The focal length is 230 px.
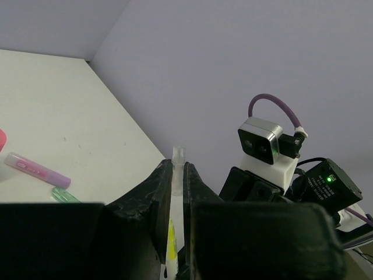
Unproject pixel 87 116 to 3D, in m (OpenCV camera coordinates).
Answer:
(-0.279, -0.072, 0.643)

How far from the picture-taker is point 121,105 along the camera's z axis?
0.802 meters

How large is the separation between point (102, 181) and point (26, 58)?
412mm

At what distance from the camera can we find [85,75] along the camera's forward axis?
76.7 cm

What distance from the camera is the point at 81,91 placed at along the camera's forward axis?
2.272 feet

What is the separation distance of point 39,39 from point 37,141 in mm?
339

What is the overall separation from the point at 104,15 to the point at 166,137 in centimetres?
44.0

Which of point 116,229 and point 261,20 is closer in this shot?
point 116,229

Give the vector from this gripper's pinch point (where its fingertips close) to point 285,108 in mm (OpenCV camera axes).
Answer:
(119, -55, 111)

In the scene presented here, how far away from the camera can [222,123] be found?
73.0 cm

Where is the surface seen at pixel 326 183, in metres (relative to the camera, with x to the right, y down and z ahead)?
(0.160, 0.047, 0.259)

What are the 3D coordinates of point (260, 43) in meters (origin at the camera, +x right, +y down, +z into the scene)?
(0.207, -0.279, 0.640)

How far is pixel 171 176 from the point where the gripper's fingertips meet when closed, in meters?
0.028

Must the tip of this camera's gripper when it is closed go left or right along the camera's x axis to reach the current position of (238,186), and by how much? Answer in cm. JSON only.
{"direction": "right", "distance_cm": 6.0}

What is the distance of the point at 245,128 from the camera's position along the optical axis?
0.237m

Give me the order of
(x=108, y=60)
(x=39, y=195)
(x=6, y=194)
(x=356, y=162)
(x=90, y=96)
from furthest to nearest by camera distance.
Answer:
(x=108, y=60)
(x=90, y=96)
(x=356, y=162)
(x=39, y=195)
(x=6, y=194)

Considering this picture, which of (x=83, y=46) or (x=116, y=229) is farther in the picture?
(x=83, y=46)

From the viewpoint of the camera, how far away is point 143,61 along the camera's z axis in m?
0.777

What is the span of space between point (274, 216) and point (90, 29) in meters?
0.855

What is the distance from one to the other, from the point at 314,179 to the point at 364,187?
50.4 cm

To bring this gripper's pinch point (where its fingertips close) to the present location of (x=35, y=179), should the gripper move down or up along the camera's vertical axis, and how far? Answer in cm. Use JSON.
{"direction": "down", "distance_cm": 5.5}

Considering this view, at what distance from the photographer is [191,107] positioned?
753 millimetres

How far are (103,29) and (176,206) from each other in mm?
845

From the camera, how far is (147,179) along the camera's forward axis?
108mm

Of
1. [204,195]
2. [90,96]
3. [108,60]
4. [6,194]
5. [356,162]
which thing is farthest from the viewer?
[108,60]

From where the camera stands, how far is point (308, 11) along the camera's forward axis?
0.584 meters

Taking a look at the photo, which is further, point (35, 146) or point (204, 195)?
point (35, 146)
